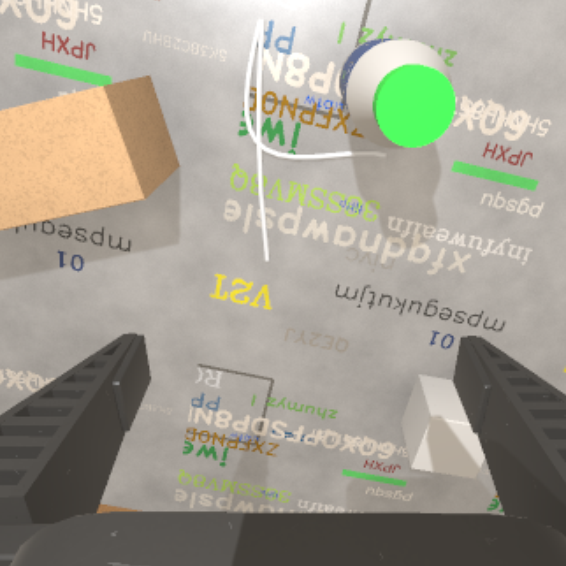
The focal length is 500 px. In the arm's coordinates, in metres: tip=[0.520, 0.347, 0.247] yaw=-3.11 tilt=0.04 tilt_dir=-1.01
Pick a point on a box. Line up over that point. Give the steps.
Box: at (30, 162)
Where the gripper would land: (310, 167)
Offset right in the picture ≈ -0.143 m
Offset up in the picture ≈ 0.018 m
Picture right, in the arm's axes = (cos(yaw), sin(yaw)) = (cos(-3.11), sin(-3.11)) = (-1.000, -0.032)
Picture up, in the arm's axes = (-sin(yaw), cos(yaw)) = (0.032, -1.000)
Move = offset right × picture right + offset up × picture up = -0.143 × (-1.000, -0.032) + 0.018 × (0.032, -1.000) = (0.144, -0.013) m
Target = tip + move = (0.520, 0.347) + (0.144, -0.013) = (0.664, 0.334) m
Distance to move = √(0.144² + (-0.013)²) = 0.145 m
Already lined up (within 0.02 m)? 0.145 ≥ 0.02, so no
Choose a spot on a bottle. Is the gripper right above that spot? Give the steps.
Bottle: at (401, 97)
Where the gripper would land: (310, 167)
Offset right in the picture ≈ 0.035 m
Offset up in the picture ≈ 0.058 m
Picture right, in the arm's axes = (cos(yaw), sin(yaw)) = (cos(-3.11), sin(-3.11)) = (-1.000, -0.032)
Picture up, in the arm's axes = (-sin(yaw), cos(yaw)) = (0.032, -1.000)
Move = offset right × picture right + offset up × picture up = 0.035 × (-1.000, -0.032) + 0.058 × (0.032, -1.000) = (-0.033, -0.059) m
Target = tip + move = (0.520, 0.347) + (-0.033, -0.059) = (0.487, 0.288) m
Distance to move = √((-0.033)² + (-0.059)²) = 0.068 m
Lined up (within 0.02 m)? 0.068 ≥ 0.02, so no
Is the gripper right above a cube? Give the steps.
Cube: at (440, 429)
Where the gripper would land: (310, 167)
Offset right in the picture ≈ 0.096 m
Offset up in the picture ≈ -0.176 m
Picture right, in the arm's axes = (cos(yaw), sin(yaw)) = (cos(-3.11), sin(-3.11)) = (-1.000, -0.032)
Picture up, in the arm's axes = (-sin(yaw), cos(yaw)) = (0.032, -1.000)
Move = offset right × picture right + offset up × picture up = 0.096 × (-1.000, -0.032) + (-0.176) × (0.032, -1.000) = (-0.102, 0.173) m
Target = tip + move = (0.520, 0.347) + (-0.102, 0.173) = (0.418, 0.520) m
Distance to move = √((-0.102)² + 0.173²) = 0.201 m
Lined up (within 0.02 m)? 0.201 ≥ 0.02, so no
